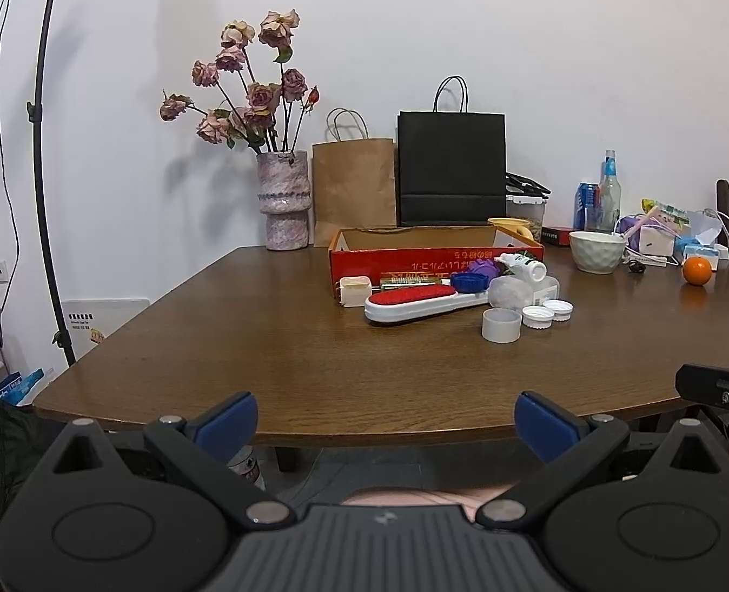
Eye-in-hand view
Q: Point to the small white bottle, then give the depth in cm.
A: [522, 265], 50 cm
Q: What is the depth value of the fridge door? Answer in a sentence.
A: I don't see any fridge door in this image.
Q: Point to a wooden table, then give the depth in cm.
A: [282, 357], 43 cm
